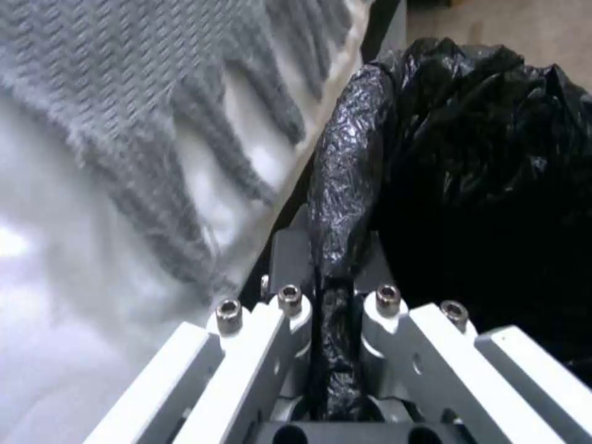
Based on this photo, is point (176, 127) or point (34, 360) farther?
point (176, 127)

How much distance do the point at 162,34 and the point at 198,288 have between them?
0.406ft

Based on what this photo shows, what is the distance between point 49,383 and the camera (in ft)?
0.442

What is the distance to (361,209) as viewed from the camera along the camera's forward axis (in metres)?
0.106

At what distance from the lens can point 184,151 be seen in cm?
20.0

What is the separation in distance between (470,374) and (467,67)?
0.409 ft

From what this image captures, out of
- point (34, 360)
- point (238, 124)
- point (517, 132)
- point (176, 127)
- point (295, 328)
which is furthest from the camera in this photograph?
point (238, 124)

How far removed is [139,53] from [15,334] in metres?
0.125

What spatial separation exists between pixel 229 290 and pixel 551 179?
8.09 inches

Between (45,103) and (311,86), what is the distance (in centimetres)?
23.5

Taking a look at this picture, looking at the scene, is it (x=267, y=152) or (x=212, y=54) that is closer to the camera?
(x=212, y=54)

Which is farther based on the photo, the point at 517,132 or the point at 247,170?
the point at 247,170

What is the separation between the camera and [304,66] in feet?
1.016

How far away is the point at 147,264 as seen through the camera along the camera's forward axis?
16.8 centimetres

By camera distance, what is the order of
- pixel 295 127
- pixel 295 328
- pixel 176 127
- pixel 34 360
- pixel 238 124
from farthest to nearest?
1. pixel 295 127
2. pixel 238 124
3. pixel 176 127
4. pixel 34 360
5. pixel 295 328

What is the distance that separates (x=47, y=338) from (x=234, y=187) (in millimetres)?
127

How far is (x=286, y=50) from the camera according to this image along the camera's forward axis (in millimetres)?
288

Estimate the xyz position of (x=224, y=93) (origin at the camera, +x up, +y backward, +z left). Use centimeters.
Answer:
(7.4, -22.8, 5.5)

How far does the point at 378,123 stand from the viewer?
0.406 ft

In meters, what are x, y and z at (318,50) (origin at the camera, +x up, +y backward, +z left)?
(0.142, -0.328, -0.024)

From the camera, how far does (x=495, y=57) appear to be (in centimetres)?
14.7

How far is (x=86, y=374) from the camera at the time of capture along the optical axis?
0.479 feet

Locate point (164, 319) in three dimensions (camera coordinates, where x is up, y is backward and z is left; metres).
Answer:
(-0.043, -0.178, 0.079)
